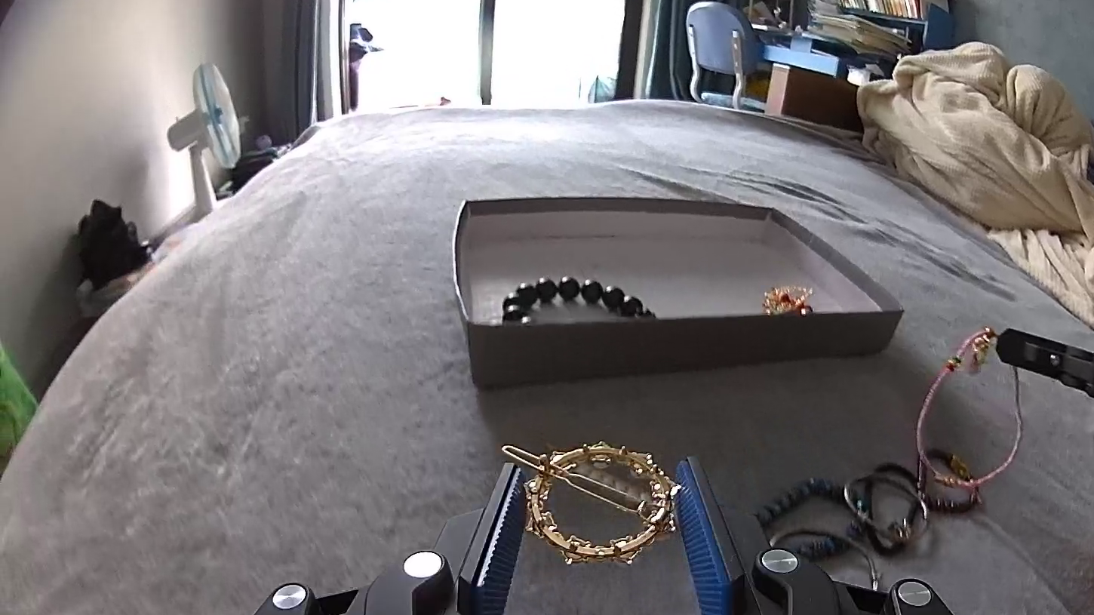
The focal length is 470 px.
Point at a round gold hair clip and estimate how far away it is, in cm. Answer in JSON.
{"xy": [651, 508], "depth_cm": 12.3}
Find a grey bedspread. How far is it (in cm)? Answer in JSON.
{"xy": [270, 416], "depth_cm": 18.5}
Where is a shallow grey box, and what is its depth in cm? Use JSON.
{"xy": [702, 265], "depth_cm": 36.6}
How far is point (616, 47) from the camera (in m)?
2.216
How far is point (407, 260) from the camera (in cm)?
32.7
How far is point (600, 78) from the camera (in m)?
2.336
